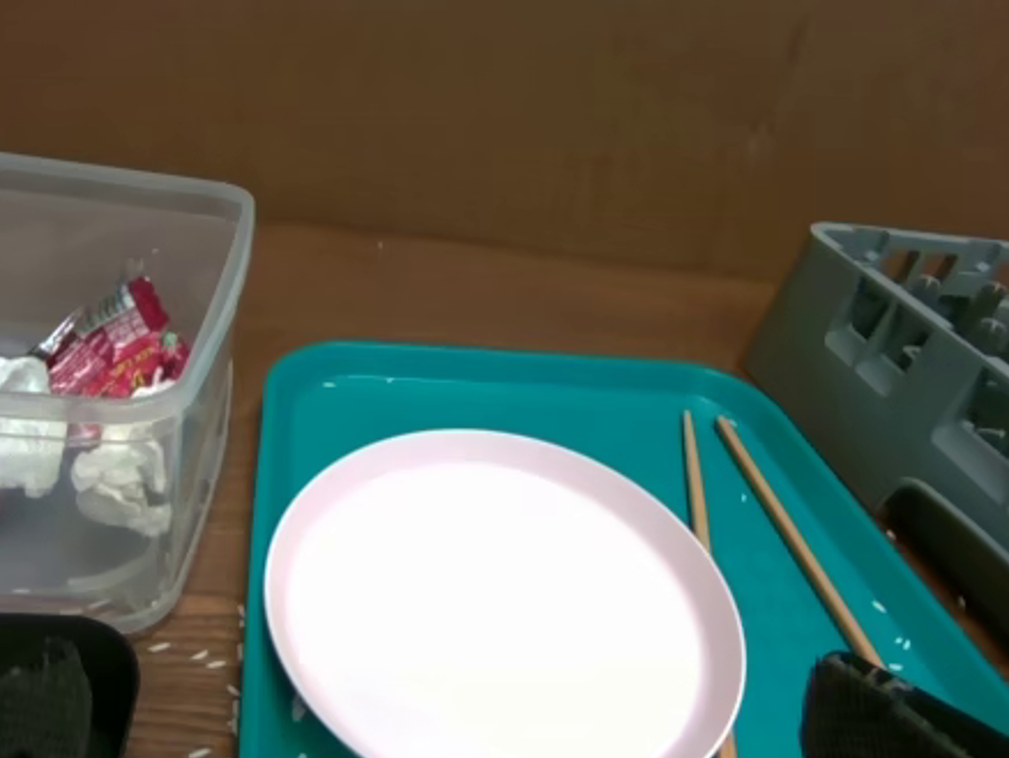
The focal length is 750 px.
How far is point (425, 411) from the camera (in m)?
0.41
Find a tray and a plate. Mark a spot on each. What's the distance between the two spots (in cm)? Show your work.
Tray: pixel (358, 392), depth ≈ 41.6 cm
Plate: pixel (505, 630), depth ≈ 29.8 cm
Difference in the image plane ≈ 12.2 cm
Depth difference = 41.6 − 29.8 = 11.8 cm
Total distance = √(difference in the image plane² + depth difference²) = √(12.2² + 11.8²) = 17.0 cm
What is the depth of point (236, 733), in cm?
24.9
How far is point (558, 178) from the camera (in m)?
0.59
